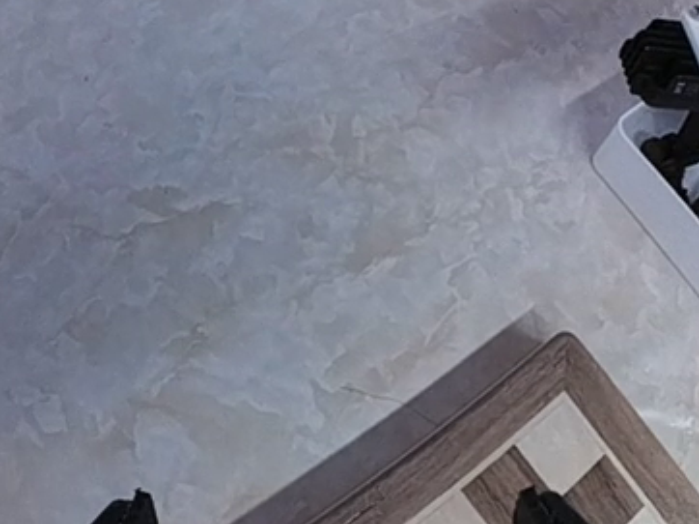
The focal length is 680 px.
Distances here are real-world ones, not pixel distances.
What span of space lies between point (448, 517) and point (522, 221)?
15.4 cm

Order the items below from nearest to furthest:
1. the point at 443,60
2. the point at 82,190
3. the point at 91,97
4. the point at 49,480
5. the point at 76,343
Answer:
the point at 49,480 → the point at 76,343 → the point at 82,190 → the point at 91,97 → the point at 443,60

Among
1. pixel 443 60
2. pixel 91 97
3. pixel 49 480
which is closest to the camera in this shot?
pixel 49 480

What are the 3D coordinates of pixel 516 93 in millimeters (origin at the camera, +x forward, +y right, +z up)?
(371, 95, 94)

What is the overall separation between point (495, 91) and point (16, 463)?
12.15 inches

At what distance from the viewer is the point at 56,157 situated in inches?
12.54

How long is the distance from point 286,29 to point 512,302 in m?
0.192

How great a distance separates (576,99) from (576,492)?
22.2cm

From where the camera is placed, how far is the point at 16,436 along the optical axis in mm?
267

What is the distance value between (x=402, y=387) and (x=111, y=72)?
0.222 metres

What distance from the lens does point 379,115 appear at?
352 millimetres

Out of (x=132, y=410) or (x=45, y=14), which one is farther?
(x=45, y=14)

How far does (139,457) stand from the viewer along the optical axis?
0.896 ft

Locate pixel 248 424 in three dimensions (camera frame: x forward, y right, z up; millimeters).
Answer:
(285, -43, -70)

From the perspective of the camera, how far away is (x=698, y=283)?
33.4cm

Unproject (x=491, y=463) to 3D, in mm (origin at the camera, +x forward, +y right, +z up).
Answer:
(267, 58, -82)

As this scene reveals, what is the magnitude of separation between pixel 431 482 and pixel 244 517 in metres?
0.078

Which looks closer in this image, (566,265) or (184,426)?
(184,426)

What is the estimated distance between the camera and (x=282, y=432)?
286 mm

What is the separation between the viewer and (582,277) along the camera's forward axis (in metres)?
0.332

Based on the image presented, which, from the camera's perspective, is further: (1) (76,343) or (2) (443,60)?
(2) (443,60)

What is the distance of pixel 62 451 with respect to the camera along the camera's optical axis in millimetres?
269

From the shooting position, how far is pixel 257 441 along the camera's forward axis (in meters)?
0.283
